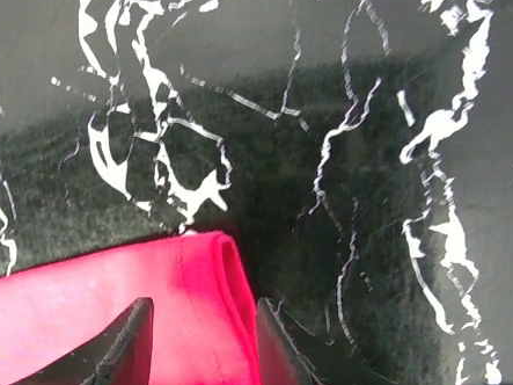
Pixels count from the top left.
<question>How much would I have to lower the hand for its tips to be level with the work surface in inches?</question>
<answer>~1.1 inches</answer>
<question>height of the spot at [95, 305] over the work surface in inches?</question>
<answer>~0.6 inches</answer>
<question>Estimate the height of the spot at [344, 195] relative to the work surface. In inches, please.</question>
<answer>~0.0 inches</answer>
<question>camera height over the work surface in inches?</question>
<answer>~6.5 inches</answer>
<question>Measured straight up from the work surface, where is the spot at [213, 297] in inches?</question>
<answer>~0.7 inches</answer>
